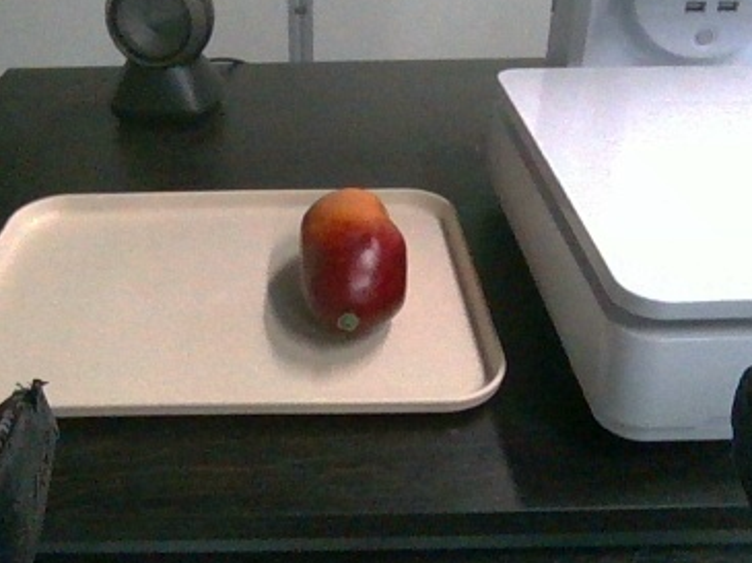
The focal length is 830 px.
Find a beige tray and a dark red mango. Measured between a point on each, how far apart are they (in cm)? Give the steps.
Beige tray: at (130, 322), depth ≈ 47.4 cm
Dark red mango: at (353, 265), depth ≈ 43.4 cm
Offset across the image ≈ 13.0 cm
Depth offset = 47.4 − 43.4 = 4.0 cm
Distance = √(offset across the image² + depth offset²) = √(13.0² + 4.0²) = 13.6 cm
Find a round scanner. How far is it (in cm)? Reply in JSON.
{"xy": [159, 36], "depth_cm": 71.2}
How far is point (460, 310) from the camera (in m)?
0.475
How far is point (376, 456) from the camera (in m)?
0.384
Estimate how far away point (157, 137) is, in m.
0.704
